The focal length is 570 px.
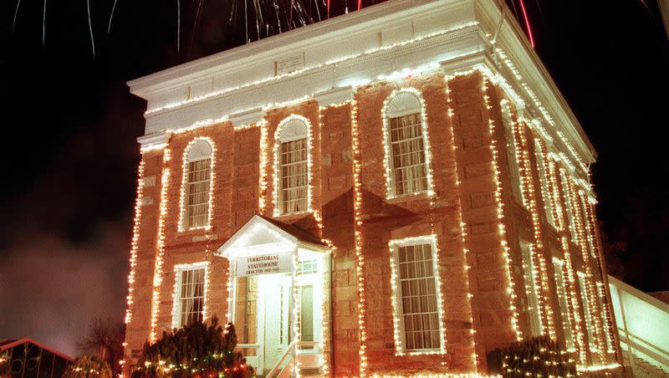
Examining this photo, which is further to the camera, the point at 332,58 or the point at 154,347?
the point at 332,58

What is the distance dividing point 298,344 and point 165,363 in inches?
164

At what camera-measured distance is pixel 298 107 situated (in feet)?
56.1

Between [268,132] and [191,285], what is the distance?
5182mm

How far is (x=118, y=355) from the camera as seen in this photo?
165 feet

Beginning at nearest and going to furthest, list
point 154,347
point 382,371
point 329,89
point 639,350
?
point 154,347 < point 382,371 < point 329,89 < point 639,350

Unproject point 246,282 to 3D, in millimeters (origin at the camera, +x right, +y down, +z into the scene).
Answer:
(-2504, 2647, 16297)

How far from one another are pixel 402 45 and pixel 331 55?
2232mm

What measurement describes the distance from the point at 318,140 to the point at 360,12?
3788 millimetres

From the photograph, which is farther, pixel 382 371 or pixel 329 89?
pixel 329 89

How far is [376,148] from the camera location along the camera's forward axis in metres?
15.5

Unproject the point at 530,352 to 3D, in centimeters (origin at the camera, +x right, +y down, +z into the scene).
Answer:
(407, 340, 1193)

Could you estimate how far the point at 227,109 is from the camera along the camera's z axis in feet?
60.0

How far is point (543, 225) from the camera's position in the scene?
1669cm

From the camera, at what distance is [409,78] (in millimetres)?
15523

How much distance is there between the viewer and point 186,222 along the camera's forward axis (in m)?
18.2

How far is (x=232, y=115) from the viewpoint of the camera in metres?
18.0

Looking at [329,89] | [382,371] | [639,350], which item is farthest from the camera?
[639,350]

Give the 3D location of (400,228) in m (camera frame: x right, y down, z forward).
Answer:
(1.70, 1.02, 14.68)

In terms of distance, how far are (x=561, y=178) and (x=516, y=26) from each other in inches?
275

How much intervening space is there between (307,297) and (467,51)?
787 cm

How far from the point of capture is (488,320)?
13.0 meters

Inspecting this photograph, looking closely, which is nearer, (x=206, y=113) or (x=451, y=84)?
(x=451, y=84)
